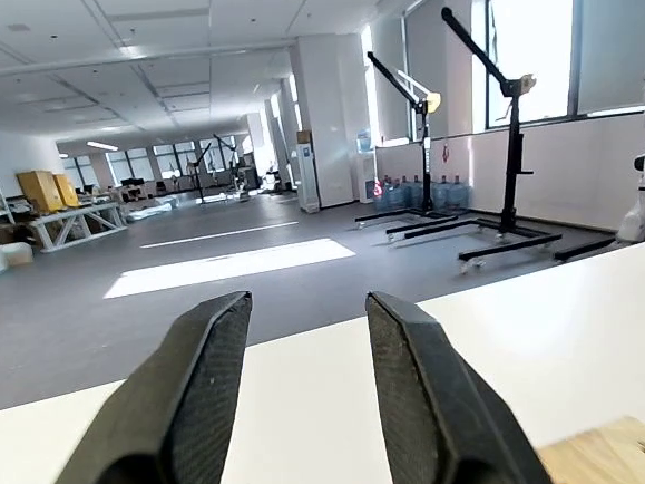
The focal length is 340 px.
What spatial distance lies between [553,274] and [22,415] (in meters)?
0.884

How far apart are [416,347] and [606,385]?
433mm

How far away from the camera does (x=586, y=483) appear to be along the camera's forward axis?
0.235 m

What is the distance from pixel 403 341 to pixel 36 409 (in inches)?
23.45

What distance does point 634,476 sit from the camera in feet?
0.764

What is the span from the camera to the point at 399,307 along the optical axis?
81 mm

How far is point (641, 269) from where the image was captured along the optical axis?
61.6 cm

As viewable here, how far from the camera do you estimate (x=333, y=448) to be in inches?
12.78

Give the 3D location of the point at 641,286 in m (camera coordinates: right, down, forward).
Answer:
(0.521, 0.073, 0.557)

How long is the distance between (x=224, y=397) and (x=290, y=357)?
1.437 ft

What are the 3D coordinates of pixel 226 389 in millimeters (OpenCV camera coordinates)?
(-22, 34, 74)

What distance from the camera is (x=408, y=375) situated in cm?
6.4

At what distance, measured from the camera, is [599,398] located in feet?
1.123

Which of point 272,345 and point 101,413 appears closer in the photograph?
point 101,413

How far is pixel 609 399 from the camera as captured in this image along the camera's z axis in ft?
1.112

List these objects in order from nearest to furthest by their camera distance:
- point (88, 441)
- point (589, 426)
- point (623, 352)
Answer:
point (88, 441) < point (589, 426) < point (623, 352)

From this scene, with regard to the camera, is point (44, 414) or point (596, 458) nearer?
point (596, 458)
